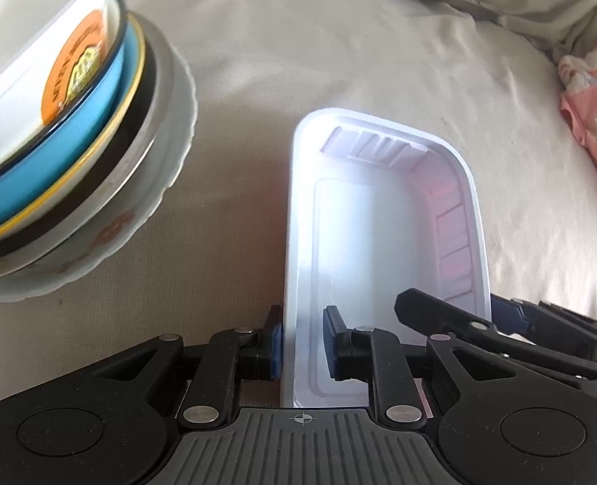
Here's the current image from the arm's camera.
How far into the scene is the white rectangular tray seen at (384, 227), counting from the camera? Reply in plain English.
Depth: 19.2cm.

what is distance between the spot at (240, 31) and the white rectangular tray seen at (384, 227)
Reply in plain English.
They're about 19.5cm apart.

Camera-to-spot at (80, 184) range? Reply in plain English.
Its depth is about 10.7cm.

What's the straight distance from the spot at (356, 397) over to the spot at (207, 264)? Reply in plain English.
Straight line: 10.1cm.

between the spot at (555, 88) and the spot at (356, 397) which is further from camera
Reply in plain English.
The spot at (555, 88) is deeper.

Tell me the distance between the spot at (485, 110) and the spot at (80, 184). Reply in plain English.
My estimate is 34.0cm.

What is the true 3D distance from the spot at (133, 195) to the spot at (555, 88)? Reply in plain English.
Roughly 59.2cm in a straight line.

From the camera, how far is the spot at (133, 195)? Reply in plain English.
Around 12.9cm.

